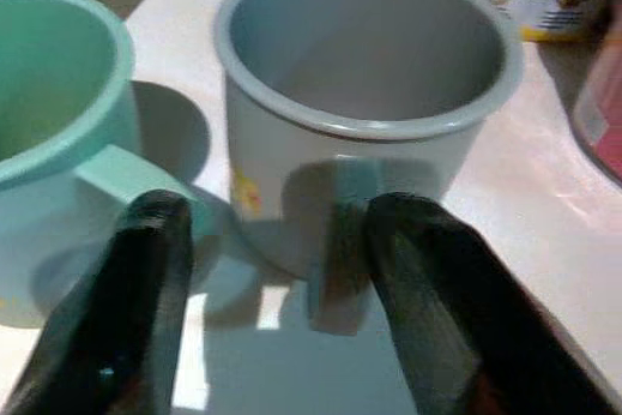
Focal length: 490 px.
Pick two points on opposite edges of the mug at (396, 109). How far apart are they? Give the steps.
Physical size ~ 7.1 cm
Opposite edges: (227, 128), (507, 98)
Size in the image = sqrt((507 - 227)**2 + (128 - 98)**2) = 282 px
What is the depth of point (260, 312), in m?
0.159
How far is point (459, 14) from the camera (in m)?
0.145
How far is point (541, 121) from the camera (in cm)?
21.6
